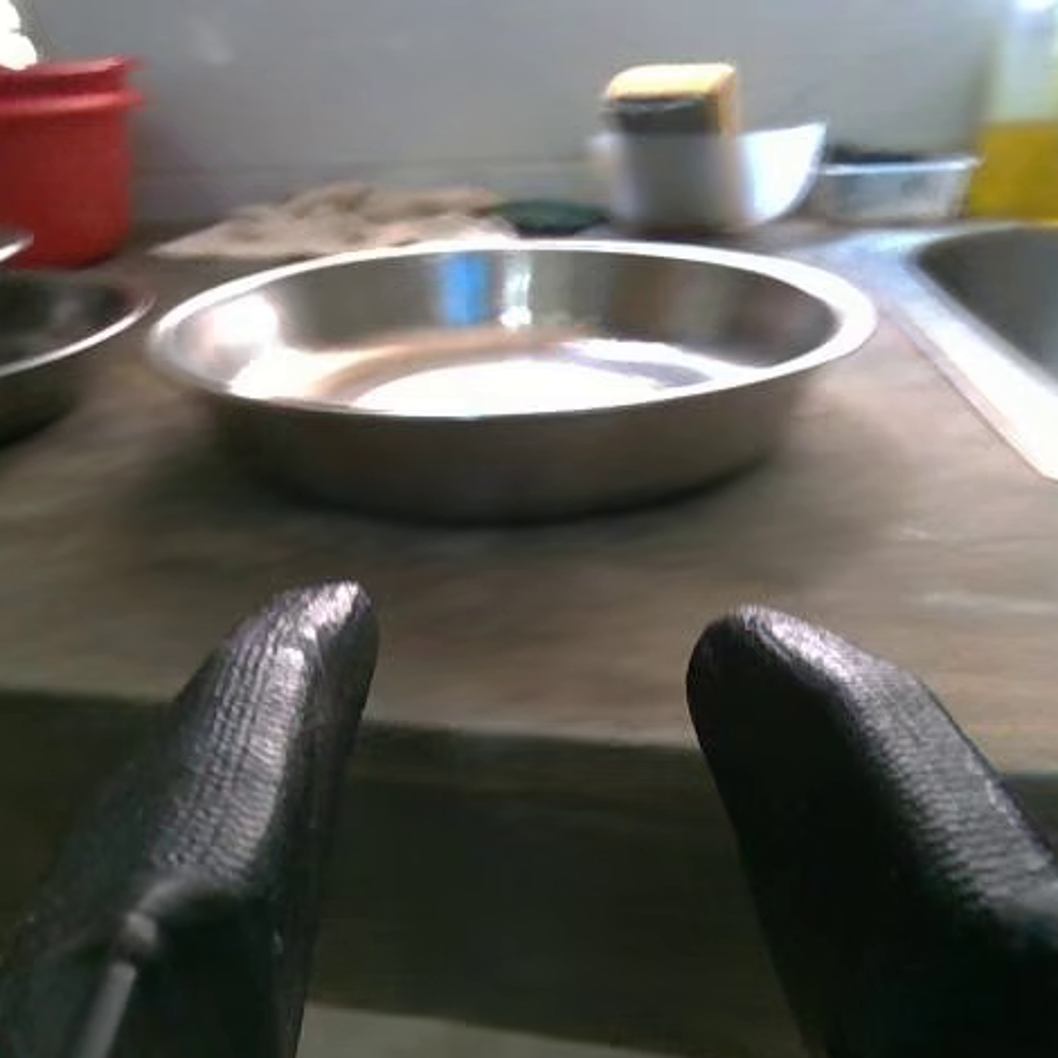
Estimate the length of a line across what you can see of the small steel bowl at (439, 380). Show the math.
Real span ≈ 14.1 cm
Opposite edges: (174, 380), (804, 380)
Apparent span = 804 − 174 = 630 px
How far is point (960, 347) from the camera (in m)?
0.309
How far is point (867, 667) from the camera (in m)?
0.080
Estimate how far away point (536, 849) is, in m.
0.151
